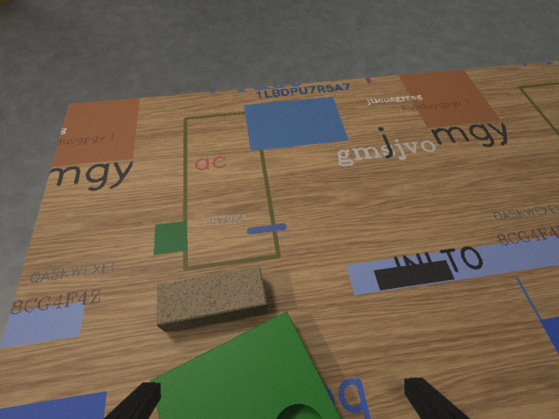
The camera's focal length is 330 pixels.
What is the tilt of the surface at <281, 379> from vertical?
90 degrees

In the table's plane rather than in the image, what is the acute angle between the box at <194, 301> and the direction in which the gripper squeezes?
10 degrees

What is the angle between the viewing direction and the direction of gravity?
32 degrees

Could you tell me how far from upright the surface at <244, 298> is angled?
90 degrees

